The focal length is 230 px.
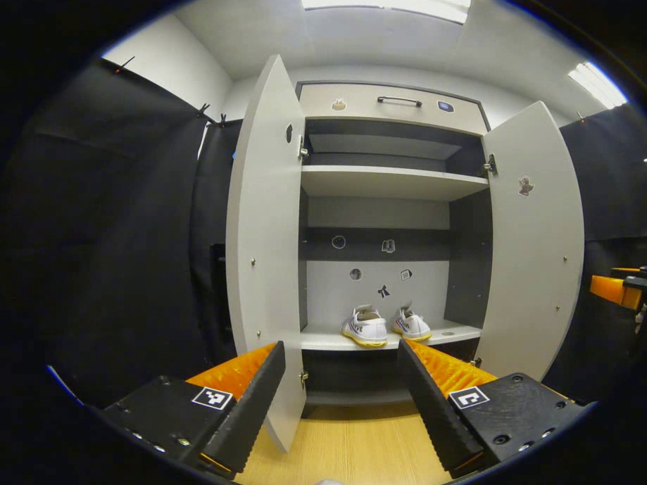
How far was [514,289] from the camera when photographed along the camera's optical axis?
0.348 meters

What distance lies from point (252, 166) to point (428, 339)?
0.533m

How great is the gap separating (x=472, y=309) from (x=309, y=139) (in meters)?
0.731

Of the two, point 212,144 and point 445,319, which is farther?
point 212,144

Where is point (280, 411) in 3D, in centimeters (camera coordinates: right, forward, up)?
(-8.4, 27.2, -32.0)

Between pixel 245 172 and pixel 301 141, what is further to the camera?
pixel 301 141

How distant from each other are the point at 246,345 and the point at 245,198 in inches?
6.93

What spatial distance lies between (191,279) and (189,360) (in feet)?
1.470

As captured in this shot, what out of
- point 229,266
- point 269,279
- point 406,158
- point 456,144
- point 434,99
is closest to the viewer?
point 229,266

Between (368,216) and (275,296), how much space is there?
0.474 meters

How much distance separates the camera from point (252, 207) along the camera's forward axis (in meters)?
0.243

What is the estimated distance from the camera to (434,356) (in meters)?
0.109

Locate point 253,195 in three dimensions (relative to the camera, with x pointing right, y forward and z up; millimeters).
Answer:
(-81, 244, 61)

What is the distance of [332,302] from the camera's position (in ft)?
2.326

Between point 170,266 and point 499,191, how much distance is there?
1206mm

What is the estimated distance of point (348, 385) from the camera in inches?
20.56

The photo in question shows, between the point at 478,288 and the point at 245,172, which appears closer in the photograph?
the point at 245,172

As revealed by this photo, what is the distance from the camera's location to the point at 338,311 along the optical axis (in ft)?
2.324

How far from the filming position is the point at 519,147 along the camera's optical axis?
1.046 feet

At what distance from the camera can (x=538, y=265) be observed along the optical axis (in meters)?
0.288

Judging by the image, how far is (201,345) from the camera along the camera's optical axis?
897 millimetres

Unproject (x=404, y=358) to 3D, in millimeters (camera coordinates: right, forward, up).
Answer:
(53, 126, -89)

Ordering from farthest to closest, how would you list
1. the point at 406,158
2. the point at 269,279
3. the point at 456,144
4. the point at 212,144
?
the point at 212,144 → the point at 406,158 → the point at 456,144 → the point at 269,279
